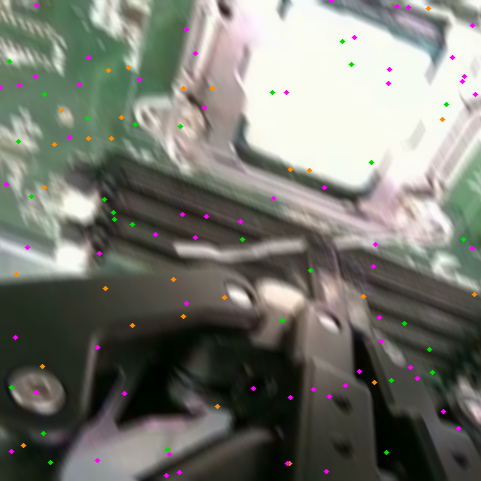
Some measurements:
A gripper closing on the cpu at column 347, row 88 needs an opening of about 4.8 centimetres.
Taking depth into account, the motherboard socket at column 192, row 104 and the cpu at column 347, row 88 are 4.4 centimetres apart.
